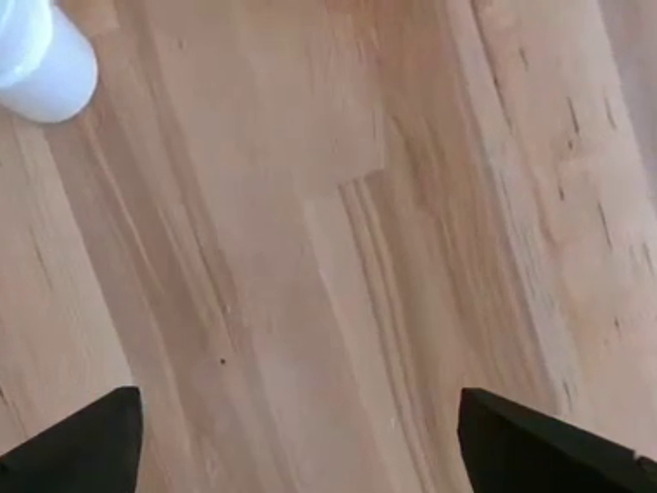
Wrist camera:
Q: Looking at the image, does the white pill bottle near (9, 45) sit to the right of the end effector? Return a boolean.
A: False
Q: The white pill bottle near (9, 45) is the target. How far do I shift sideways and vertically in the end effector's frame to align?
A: Left by 8.2 cm, then up by 7.2 cm.
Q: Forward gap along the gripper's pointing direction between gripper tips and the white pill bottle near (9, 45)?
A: About 8.2 cm.
